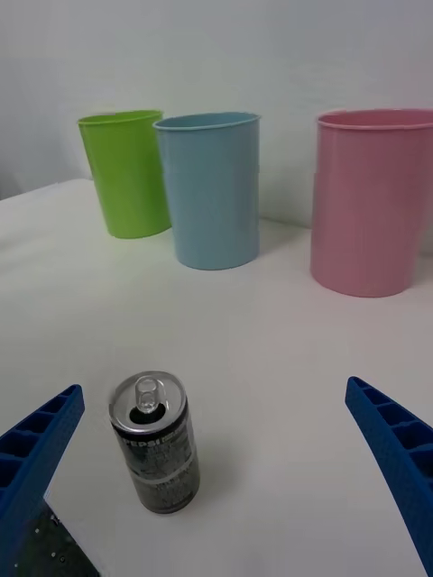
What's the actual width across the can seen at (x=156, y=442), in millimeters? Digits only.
51
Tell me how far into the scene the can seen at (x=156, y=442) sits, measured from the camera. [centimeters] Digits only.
22.0
